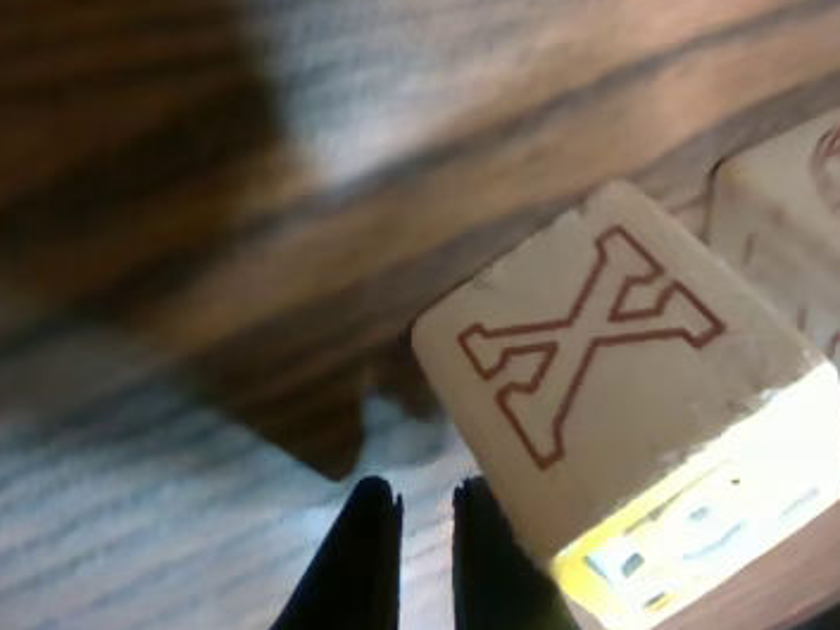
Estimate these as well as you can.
The true width of the pale block at pixel (641, 398) is 3.0 cm.
